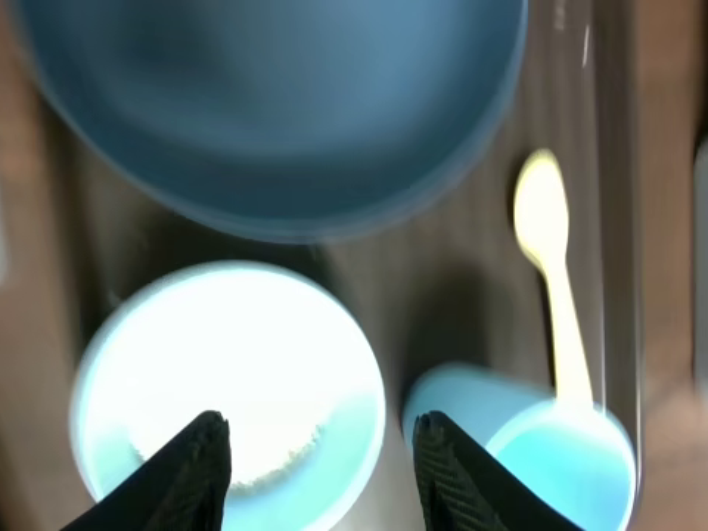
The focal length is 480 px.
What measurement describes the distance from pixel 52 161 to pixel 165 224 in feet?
0.18

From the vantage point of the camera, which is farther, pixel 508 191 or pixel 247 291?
pixel 508 191

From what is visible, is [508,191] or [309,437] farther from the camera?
[508,191]

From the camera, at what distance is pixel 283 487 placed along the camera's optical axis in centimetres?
22.3

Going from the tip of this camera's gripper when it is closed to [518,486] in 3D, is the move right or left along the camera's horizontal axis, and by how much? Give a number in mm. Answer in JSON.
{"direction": "right", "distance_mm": 30}

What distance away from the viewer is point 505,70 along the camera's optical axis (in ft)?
0.68

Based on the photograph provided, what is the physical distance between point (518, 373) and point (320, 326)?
138mm

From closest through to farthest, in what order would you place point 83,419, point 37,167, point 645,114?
point 83,419 → point 37,167 → point 645,114

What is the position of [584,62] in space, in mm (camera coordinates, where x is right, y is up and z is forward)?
(129, 114, 278)

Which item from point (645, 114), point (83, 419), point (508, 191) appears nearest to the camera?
point (83, 419)

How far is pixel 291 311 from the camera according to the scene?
213mm

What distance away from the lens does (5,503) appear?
206mm

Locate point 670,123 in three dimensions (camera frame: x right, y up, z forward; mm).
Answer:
(191, 86, 303)

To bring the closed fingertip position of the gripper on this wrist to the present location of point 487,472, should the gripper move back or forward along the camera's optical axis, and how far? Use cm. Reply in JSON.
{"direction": "back", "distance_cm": 2.6}

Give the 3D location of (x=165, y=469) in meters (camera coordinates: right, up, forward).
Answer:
(-0.027, -0.029, 0.066)

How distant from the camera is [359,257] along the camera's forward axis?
0.25 metres

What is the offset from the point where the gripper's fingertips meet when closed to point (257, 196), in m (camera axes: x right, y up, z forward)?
(-0.034, 0.063, 0.109)

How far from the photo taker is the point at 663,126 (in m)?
0.30

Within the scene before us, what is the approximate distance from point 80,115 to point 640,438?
0.34 metres

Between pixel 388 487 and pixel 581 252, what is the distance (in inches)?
6.83

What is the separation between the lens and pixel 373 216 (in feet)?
0.64

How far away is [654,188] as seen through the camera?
30.4 cm

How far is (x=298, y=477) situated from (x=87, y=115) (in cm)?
18.1

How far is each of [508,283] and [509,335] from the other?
0.097ft

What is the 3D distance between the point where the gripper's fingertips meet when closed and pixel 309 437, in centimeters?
14.7

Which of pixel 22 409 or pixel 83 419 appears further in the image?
pixel 22 409

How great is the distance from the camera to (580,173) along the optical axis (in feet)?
0.93
